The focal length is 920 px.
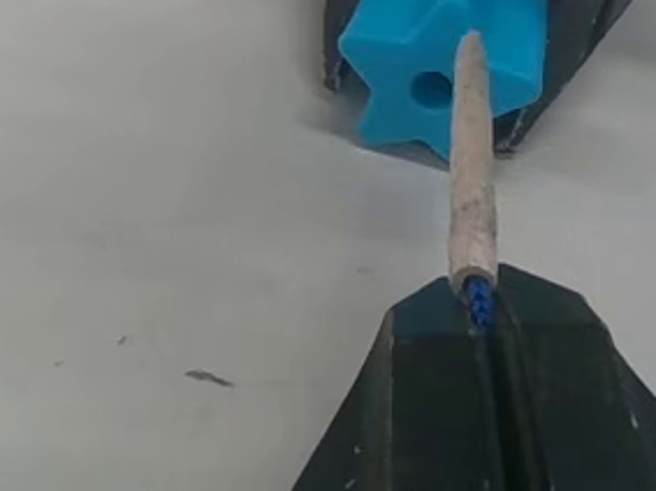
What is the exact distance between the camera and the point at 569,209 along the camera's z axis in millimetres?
158

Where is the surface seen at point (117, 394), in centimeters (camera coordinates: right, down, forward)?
(-2.8, 2.0, 12.4)

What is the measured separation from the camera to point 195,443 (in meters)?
0.12

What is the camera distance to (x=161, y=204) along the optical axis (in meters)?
0.15

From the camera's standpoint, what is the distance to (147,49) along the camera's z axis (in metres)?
0.17

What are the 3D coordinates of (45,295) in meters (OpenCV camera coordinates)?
(-0.040, 0.007, 0.133)

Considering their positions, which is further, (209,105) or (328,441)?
(209,105)

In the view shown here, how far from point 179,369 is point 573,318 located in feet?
0.22

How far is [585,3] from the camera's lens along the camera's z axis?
0.15 metres

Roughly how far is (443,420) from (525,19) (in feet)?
0.33

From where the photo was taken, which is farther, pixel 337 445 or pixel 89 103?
pixel 89 103

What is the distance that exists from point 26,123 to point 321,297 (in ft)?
0.19

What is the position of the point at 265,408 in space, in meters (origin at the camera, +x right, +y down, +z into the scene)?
(-0.009, 0.022, 0.125)

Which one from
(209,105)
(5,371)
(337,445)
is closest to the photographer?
(337,445)

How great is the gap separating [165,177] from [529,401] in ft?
0.32

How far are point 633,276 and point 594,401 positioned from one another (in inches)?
3.46

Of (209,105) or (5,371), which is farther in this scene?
(209,105)

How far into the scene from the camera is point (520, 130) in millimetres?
155

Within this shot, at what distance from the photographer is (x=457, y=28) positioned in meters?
0.14

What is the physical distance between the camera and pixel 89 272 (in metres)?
0.14

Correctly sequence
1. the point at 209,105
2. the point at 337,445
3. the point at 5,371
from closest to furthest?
1. the point at 337,445
2. the point at 5,371
3. the point at 209,105

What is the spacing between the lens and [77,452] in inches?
4.65

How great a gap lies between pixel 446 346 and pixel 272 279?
2.64 inches
